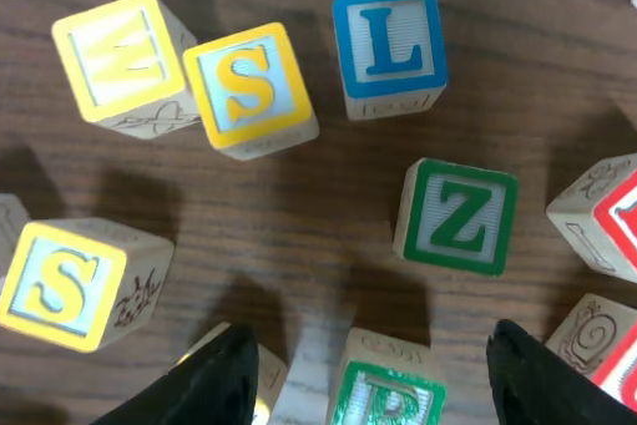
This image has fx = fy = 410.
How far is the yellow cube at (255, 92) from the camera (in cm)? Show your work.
Actual size ≈ 3.0 cm
Endpoints: (199, 111), (301, 77)
Size in pixels = √((301 − 199)² + (111 − 77)²) = 108 px
Distance from the camera = focal length × actual size / size in pixels = 410 × 3.0 / 108 = 11.4 cm
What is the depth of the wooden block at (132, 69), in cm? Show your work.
Actual size ≈ 3.2 cm
Endpoints: (73, 90), (182, 52)
Size in pixels = √((182 − 73)² + (90 − 52)²) = 115 px
Distance from the camera = focal length × actual size / size in pixels = 410 × 3.2 / 115 = 11.4 cm
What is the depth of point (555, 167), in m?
0.147
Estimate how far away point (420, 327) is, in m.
0.144
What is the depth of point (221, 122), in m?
0.113
